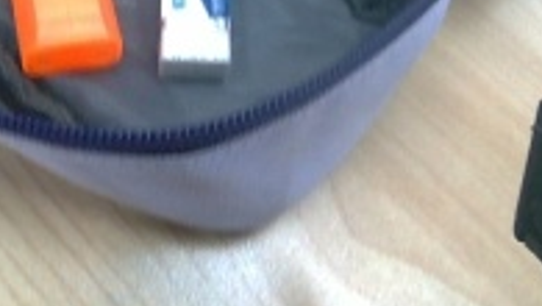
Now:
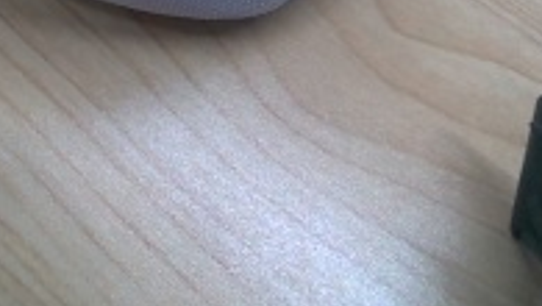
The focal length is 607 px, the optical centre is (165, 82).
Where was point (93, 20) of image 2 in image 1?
[123, 207]
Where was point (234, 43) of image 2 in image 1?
[231, 236]
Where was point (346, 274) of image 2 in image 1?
out of view
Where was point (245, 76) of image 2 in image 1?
[238, 266]
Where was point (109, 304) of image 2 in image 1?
out of view
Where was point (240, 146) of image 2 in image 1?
out of view
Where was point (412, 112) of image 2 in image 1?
out of view
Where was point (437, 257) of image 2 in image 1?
out of view
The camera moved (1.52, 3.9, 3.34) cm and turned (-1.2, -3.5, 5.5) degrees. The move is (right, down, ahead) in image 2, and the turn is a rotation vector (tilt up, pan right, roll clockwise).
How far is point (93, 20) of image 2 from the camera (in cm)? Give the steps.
Match in image 1: (123, 207)
Lens distortion: small
Corrected for the turn = (123, 207) rotated by (1.2, 3.5, -5.5) degrees = (172, 195)
Shift in y = 195 − 20 = 175 px
Pixels from centre = 195 − 82 = 113 px
Depth = (focal length × move down − pixels from centre × move ahead) ÷ shift = (607 × 3.9 − 113 × 3.34) ÷ 175 = (2367.3 − 377.42) ÷ 175 = 1989.88 ÷ 175 = 11.4 cm
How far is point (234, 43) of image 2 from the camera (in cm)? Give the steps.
Match in image 1: (231, 236)
Lens distortion: small
Corrected for the turn = (231, 236) rotated by (1.2, 3.5, -5.5) degrees = (282, 215)
Shift in y = 215 − 43 = 172 px
Pixels from centre = 215 − 82 = 133 px
Depth = (focal length × move down − pixels from centre × move ahead) ÷ shift = (607 × 3.9 − 133 × 3.34) ÷ 172 = (2367.3 − 444.22) ÷ 172 = 1923.08 ÷ 172 = 11.2 cm
